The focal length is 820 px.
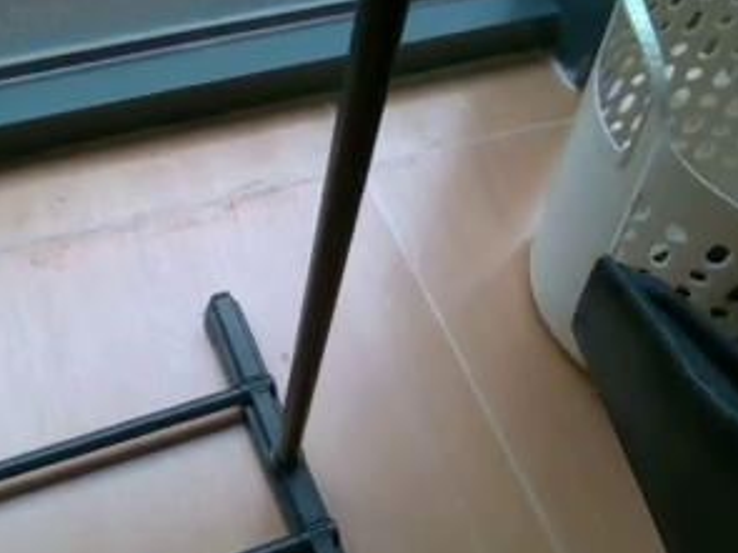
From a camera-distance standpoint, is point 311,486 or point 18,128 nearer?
point 311,486

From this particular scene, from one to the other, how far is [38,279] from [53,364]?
110 mm

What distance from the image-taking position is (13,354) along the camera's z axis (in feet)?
2.66

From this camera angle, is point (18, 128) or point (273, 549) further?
point (18, 128)

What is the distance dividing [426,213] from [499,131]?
0.17 metres

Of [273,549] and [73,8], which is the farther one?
[73,8]

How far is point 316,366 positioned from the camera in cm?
60.0

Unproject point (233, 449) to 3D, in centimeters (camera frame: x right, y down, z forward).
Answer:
(-13.5, 17.1, 79.8)

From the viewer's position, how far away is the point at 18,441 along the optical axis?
0.76 m

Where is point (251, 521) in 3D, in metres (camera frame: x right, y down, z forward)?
(-0.113, 0.233, 0.762)

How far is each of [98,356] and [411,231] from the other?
1.285ft

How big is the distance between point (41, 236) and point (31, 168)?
0.10 m

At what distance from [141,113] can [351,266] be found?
31.9cm

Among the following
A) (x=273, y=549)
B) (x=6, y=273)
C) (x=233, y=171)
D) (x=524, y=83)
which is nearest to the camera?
(x=273, y=549)

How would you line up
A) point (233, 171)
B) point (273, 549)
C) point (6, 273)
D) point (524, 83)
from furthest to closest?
point (524, 83) → point (233, 171) → point (6, 273) → point (273, 549)

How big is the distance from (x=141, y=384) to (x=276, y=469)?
0.559ft

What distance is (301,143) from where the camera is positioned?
103.5 centimetres

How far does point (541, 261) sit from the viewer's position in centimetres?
91.9

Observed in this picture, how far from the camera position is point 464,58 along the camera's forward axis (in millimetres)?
1157

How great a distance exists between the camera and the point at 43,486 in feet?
2.42

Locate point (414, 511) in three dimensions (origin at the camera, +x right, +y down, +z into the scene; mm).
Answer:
(41, 229, 805)

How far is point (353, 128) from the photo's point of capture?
0.39 m

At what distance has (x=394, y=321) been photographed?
0.92 m
